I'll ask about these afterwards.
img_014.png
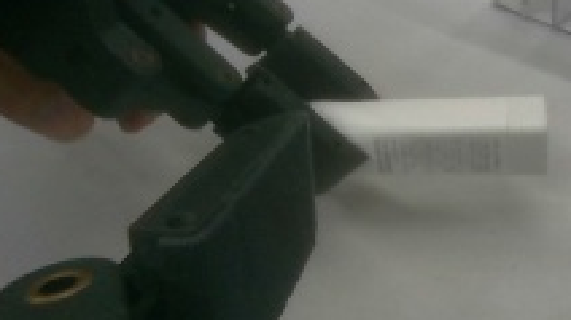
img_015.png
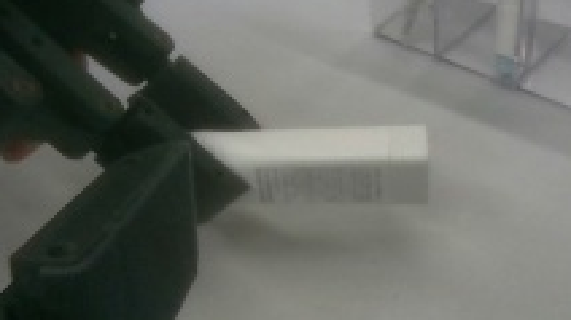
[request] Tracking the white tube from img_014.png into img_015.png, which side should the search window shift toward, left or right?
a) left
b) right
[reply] a
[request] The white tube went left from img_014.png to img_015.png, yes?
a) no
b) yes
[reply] b
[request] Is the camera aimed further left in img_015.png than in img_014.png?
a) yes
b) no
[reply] b
